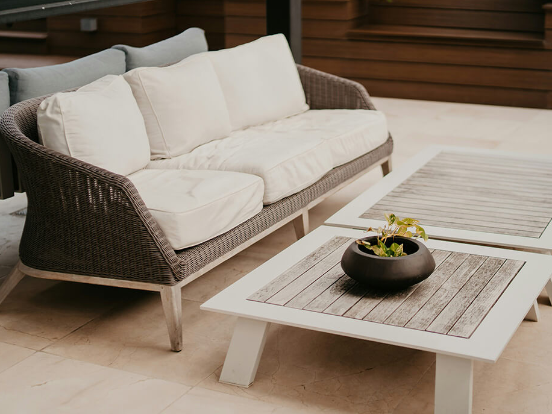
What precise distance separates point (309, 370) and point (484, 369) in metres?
0.55

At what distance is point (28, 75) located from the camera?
3107 millimetres

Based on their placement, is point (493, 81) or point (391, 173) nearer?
point (391, 173)

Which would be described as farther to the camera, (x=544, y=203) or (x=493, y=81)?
(x=493, y=81)

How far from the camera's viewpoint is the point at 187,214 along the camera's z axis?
264 cm

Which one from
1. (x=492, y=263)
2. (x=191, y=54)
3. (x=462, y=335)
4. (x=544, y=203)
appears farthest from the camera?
(x=191, y=54)

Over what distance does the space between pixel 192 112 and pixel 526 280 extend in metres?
1.65

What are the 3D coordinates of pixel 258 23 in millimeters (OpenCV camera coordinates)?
(-159, -1693, 7358)

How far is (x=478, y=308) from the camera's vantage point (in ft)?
7.33

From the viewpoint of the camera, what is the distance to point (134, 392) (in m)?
2.34

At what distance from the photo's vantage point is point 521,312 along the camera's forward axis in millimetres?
2208

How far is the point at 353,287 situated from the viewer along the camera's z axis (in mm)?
2408

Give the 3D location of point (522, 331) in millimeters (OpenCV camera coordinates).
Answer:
(843, 427, 2706)

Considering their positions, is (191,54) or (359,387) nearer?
(359,387)

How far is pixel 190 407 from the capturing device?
2257mm

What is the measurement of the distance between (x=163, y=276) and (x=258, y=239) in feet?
1.97

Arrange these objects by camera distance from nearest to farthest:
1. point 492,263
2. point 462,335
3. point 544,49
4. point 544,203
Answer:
point 462,335
point 492,263
point 544,203
point 544,49

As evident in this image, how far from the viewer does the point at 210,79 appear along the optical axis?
11.9 feet

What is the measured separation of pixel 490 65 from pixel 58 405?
5395mm

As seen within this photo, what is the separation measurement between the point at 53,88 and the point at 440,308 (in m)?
1.83

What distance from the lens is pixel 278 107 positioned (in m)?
4.12

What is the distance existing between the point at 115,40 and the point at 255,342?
652 centimetres

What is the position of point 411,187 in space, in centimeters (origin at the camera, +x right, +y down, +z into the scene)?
(60, -9, 351)
